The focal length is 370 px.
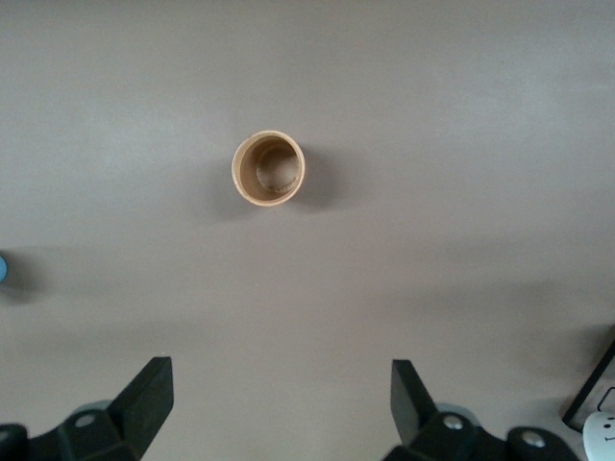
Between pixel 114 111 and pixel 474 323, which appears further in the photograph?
pixel 474 323

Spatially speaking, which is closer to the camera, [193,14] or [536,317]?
[193,14]

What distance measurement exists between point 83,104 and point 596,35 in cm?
70.6

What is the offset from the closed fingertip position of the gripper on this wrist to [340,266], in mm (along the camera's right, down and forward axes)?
(56, -9, 386)

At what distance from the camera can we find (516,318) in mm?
558

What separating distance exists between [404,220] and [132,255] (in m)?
0.406

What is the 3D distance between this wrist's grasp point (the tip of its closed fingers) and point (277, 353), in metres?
0.434

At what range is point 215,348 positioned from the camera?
57.7 centimetres

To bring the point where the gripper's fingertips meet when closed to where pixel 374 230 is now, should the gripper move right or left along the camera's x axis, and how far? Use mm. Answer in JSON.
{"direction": "right", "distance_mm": 104}

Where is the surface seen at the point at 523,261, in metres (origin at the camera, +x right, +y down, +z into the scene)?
(0.314, 0.044, 0.543)

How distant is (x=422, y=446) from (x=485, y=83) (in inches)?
20.81

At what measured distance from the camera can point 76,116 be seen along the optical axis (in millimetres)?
523

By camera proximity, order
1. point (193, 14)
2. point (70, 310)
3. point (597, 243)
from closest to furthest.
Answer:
point (193, 14), point (597, 243), point (70, 310)

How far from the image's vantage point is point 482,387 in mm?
578

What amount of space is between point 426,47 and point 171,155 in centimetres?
38.2

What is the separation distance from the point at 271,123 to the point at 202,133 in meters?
0.099

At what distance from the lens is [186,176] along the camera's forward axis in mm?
533

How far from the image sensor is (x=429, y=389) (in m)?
0.581

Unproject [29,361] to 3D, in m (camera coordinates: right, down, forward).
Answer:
(-0.447, 0.207, 0.587)

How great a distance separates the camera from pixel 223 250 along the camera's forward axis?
1.806ft

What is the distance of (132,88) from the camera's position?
0.515 m

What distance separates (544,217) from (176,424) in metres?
0.653

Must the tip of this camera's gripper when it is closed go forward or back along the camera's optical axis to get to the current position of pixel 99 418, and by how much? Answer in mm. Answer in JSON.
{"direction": "back", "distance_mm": 56}

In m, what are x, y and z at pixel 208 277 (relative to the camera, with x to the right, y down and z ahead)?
(-0.153, 0.068, 0.558)

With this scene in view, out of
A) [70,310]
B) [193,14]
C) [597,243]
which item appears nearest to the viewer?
[193,14]

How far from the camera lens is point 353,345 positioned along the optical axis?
1.872 ft

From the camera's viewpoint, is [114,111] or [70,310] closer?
[114,111]
